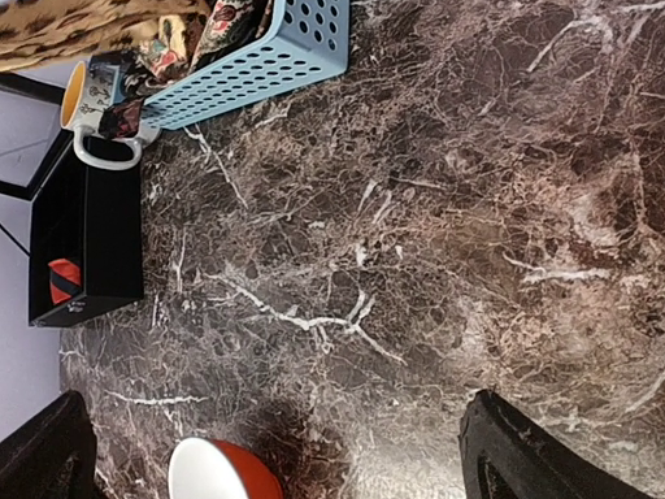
Operator: Gripper vs the blue basket seen at 304,47 in the camera picture: move up or move down to point straight at it?
Robot: Up
Operator: lateral offset of the blue basket seen at 304,47 from the gripper fingers? A rough figure will do. Write numbers in words.
Robot: Two centimetres right
Operator: How deep is the blue basket seen at 304,47 relative to the fingertips, in the gripper's pointing direction? A rough figure will do. Write numbers in words.
Robot: Twenty-four centimetres
